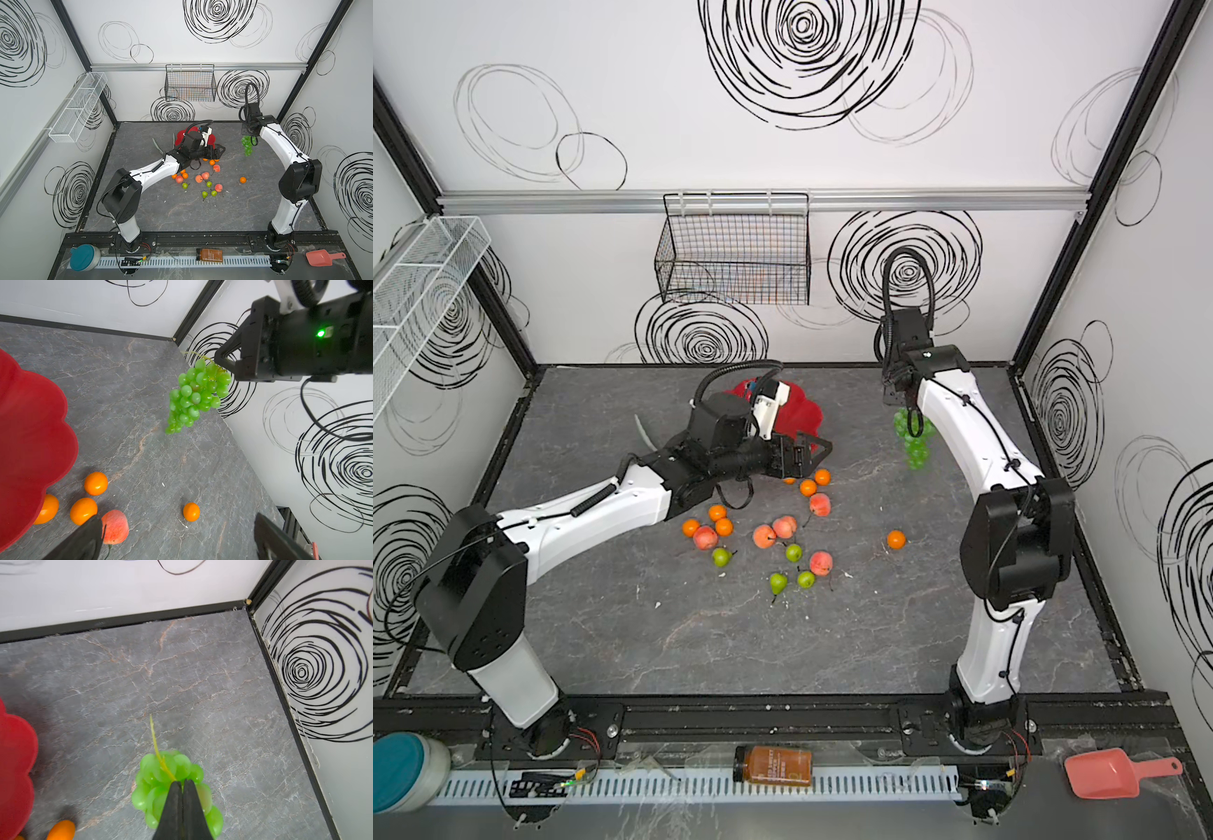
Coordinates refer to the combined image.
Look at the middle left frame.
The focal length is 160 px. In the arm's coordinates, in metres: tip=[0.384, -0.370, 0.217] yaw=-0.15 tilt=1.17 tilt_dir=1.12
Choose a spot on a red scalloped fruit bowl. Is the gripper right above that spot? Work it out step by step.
Red scalloped fruit bowl: pixel (10, 432)
Going straight down, the gripper lands at: (93, 540)
Error right in the picture ≈ -0.143 m
Error up in the picture ≈ 0.116 m
Picture right, in the arm's axes = (cos(yaw), sin(yaw)) = (cos(-0.15), sin(-0.15)) = (0.989, -0.149)
Picture up, in the arm's axes = (-sin(yaw), cos(yaw)) = (0.149, 0.989)
Move = error right * picture right + error up * picture up = -0.143 * (0.989, -0.149) + 0.116 * (0.149, 0.989) = (-0.124, 0.136) m
Goal = tip + move = (0.384, -0.370) + (-0.124, 0.136) = (0.260, -0.234) m
Distance to move = sqrt((-0.124)^2 + 0.136^2) = 0.184 m
Lined up (within 0.02 m)? 0.184 >= 0.02, so no
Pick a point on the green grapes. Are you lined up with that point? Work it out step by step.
Green grapes: pixel (196, 396)
Going straight down, the gripper lands at: (93, 540)
Error right in the picture ≈ 0.072 m
Error up in the picture ≈ 0.178 m
Picture right, in the arm's axes = (cos(yaw), sin(yaw)) = (cos(-0.15), sin(-0.15)) = (0.989, -0.149)
Picture up, in the arm's axes = (-sin(yaw), cos(yaw)) = (0.149, 0.989)
Move = error right * picture right + error up * picture up = 0.072 * (0.989, -0.149) + 0.178 * (0.149, 0.989) = (0.098, 0.165) m
Goal = tip + move = (0.384, -0.370) + (0.098, 0.165) = (0.482, -0.205) m
Distance to move = sqrt(0.098^2 + 0.165^2) = 0.192 m
Lined up (within 0.02 m)? 0.192 >= 0.02, so no
